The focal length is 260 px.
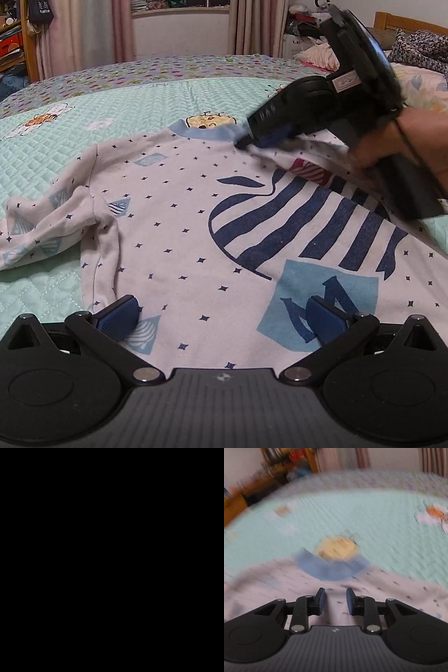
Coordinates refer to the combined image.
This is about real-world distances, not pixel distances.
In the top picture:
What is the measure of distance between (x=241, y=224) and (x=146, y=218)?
0.07m

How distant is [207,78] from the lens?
614 millimetres

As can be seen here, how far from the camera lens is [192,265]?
5.93 inches

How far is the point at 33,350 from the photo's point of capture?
0.183 ft

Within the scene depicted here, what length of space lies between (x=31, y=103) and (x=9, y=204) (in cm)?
75.5

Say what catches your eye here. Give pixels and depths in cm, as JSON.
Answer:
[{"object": "white long-sleeved shirt", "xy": [185, 214], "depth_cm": 18.5}, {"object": "blue collar", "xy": [209, 133], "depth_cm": 29.6}, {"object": "mint quilted bedspread", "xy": [48, 145], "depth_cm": 31.2}]

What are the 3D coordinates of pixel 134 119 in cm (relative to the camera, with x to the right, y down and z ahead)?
(-14.1, -16.8, 36.8)

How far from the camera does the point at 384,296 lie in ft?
0.43

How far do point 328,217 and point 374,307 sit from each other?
0.08 metres

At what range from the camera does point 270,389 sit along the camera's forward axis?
0.05m

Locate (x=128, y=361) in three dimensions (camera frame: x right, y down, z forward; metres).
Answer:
(-0.027, 0.039, 0.062)

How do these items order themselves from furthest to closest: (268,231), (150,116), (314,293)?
1. (150,116)
2. (268,231)
3. (314,293)

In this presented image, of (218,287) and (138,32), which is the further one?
(138,32)

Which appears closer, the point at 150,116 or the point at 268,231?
the point at 268,231

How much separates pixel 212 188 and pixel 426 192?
0.582 feet

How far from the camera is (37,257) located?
14.7cm

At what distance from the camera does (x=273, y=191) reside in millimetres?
210

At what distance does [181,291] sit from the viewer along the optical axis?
0.14 metres
